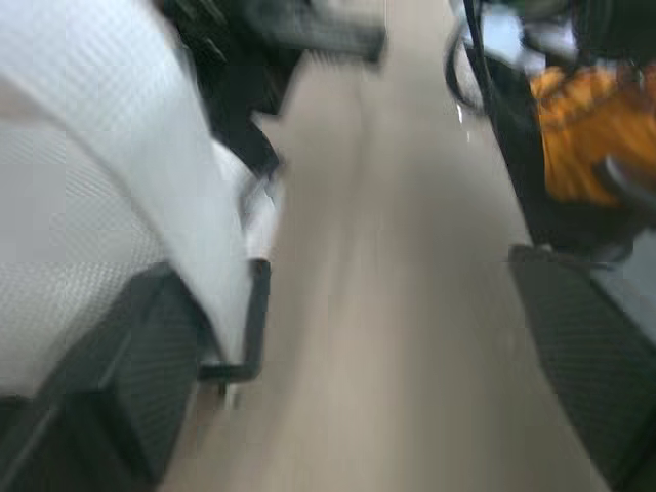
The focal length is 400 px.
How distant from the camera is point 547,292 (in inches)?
3.34

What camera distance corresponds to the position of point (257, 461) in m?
0.128

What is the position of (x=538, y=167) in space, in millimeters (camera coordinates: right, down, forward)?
(461, -175, 896)

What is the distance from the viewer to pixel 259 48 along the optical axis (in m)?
0.146

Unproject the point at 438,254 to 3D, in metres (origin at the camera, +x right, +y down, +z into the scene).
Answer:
(0.054, 0.004, 0.204)

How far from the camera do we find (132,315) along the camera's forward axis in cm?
6.4

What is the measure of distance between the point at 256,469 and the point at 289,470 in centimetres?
1.0

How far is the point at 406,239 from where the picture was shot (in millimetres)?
206

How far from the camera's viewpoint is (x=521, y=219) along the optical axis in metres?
0.237

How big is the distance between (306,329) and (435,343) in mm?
55

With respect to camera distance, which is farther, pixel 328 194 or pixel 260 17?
pixel 328 194

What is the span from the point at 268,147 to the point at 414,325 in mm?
95

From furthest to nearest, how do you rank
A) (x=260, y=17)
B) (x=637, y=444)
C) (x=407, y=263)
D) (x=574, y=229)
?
(x=574, y=229) → (x=407, y=263) → (x=260, y=17) → (x=637, y=444)

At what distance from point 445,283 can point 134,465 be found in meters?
0.156

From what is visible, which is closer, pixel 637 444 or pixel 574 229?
pixel 637 444

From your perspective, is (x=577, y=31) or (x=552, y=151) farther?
(x=552, y=151)

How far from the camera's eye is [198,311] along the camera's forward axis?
82mm

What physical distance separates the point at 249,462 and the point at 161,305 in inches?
3.27

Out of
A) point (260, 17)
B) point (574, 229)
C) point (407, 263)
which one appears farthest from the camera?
point (574, 229)

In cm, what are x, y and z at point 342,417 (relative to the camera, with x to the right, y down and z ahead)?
(0.4, 6.0, 14.3)

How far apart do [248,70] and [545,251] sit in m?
0.118

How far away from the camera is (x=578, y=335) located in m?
0.073

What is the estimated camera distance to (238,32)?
0.142 m
